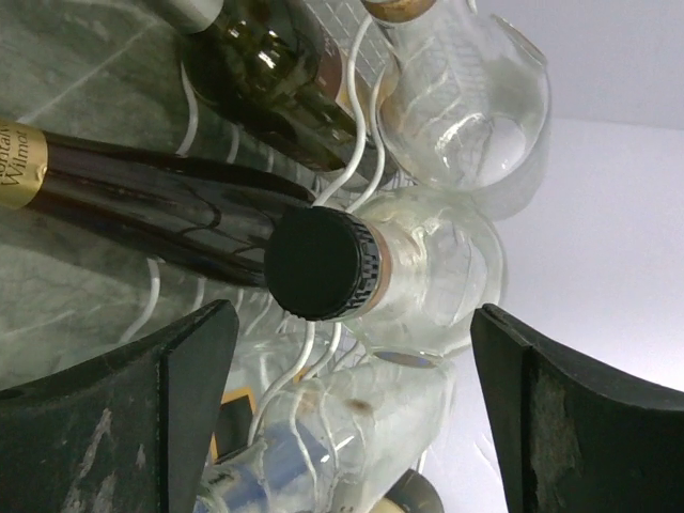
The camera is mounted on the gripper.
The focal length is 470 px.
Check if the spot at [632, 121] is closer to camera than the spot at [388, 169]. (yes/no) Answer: No.
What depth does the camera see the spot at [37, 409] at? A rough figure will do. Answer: 65 mm.
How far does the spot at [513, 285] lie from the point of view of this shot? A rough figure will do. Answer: 560 mm.
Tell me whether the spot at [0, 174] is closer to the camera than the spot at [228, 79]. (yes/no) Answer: Yes.
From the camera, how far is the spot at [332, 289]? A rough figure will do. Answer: 110 mm.
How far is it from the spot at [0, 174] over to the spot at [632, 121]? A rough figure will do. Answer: 670 mm.
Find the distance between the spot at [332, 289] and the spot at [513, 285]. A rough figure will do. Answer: 499 mm.
